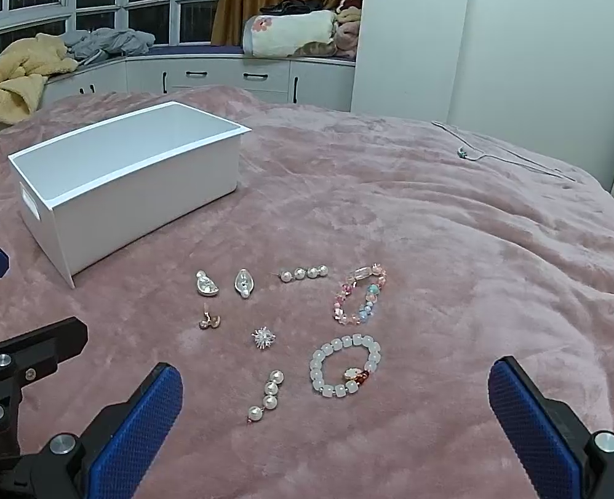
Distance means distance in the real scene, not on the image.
What is the direct line distance between point (373, 166) and point (609, 109)?
1.301 m.
What is the direct line distance between point (301, 445) and point (127, 434)?
0.214 m.
What is the direct line distance between point (249, 83) and point (520, 258)?
1.714 m.
Give the depth of point (373, 166) relative to the camera.
0.651 m.
Note to self: check how much farther point (609, 109) is from the camera than point (301, 445).
0.860 m.
